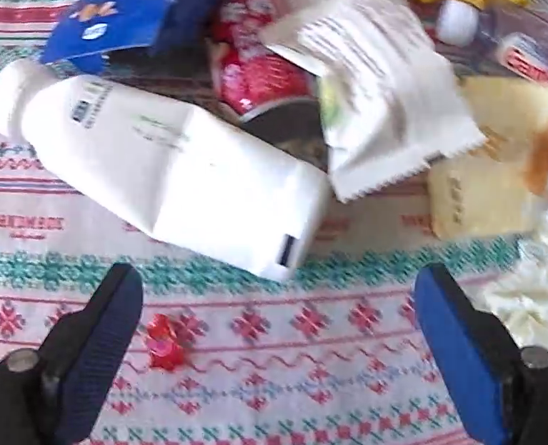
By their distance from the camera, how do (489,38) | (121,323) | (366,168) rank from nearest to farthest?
(121,323) < (366,168) < (489,38)

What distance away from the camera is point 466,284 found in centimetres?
22.5

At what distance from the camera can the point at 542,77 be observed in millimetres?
232

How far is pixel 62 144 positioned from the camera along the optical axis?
0.170m

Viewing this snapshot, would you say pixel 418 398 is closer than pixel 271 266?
No

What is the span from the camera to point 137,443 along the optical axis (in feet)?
0.560

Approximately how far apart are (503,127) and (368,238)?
10.0cm

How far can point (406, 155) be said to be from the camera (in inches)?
6.64

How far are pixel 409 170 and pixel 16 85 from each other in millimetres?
175

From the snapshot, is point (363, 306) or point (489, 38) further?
point (489, 38)

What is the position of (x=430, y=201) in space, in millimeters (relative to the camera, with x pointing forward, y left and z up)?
(237, -88, 10)

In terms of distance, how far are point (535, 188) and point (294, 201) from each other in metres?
0.161

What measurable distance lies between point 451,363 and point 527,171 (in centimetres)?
18.8

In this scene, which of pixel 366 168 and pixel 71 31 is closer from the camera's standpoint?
pixel 366 168

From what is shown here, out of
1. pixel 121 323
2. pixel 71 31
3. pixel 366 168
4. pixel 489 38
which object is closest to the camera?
pixel 121 323

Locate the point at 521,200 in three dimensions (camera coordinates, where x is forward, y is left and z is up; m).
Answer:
(0.232, -0.147, 0.009)

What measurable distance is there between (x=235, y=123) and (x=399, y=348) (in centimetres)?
13.5

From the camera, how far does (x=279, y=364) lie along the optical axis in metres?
0.195

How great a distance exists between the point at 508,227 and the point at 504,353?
189 millimetres

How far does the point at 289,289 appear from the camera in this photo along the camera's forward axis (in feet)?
0.679

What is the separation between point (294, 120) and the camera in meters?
0.194

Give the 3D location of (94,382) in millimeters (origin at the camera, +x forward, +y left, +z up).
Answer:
(83, 37, -35)

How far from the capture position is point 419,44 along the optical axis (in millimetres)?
169
